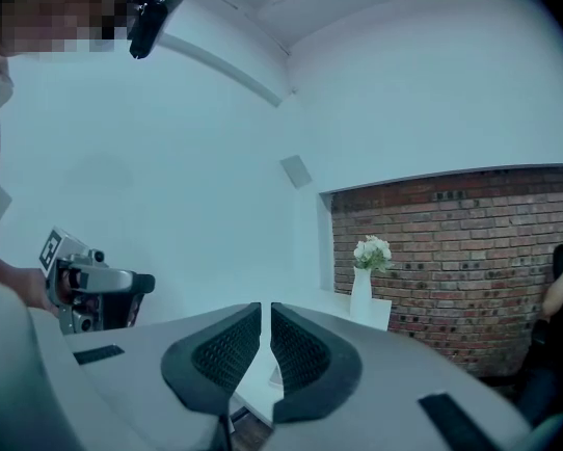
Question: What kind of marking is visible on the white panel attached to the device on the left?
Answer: A black and white square marker pattern

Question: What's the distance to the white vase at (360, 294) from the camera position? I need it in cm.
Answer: The camera is 61.8 centimeters from the white vase at (360, 294).

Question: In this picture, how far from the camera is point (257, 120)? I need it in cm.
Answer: Point (257, 120) sits about 86.7 centimeters away.

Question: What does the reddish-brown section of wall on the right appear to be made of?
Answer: Brick

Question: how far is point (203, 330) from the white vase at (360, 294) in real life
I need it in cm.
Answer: 71.5 centimeters or so.

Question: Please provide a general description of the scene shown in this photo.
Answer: The photo shows an indoor room with pale walls, seen past the dark, textured fingers of a gripper in the foreground. An arrangement of flowers stands on a light surface near the wall on the right. Parts of people are visible at the edges, and another handheld device appears on the left.

